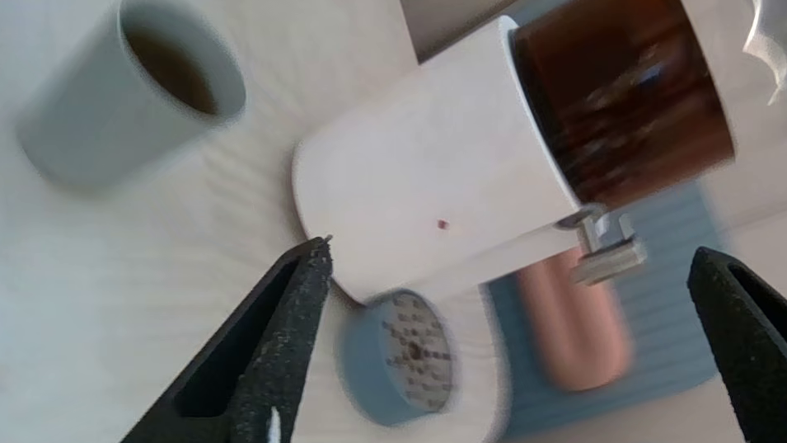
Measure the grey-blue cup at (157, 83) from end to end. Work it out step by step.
Actual size ≈ 13.0 cm
Edges: (70, 184), (207, 26)
Size in pixels = √((207 − 70)² + (184 − 26)²) = 209 px
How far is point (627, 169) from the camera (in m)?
0.427
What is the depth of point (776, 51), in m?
0.374
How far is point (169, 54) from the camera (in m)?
0.324
